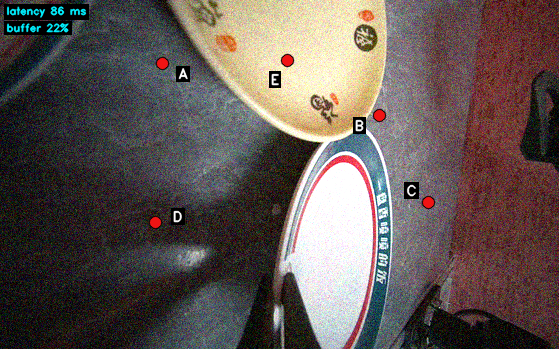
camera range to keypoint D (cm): 8
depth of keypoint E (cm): 11
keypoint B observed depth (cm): 20
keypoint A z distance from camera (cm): 8
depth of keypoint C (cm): 36
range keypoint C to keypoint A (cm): 43
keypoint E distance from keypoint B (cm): 14
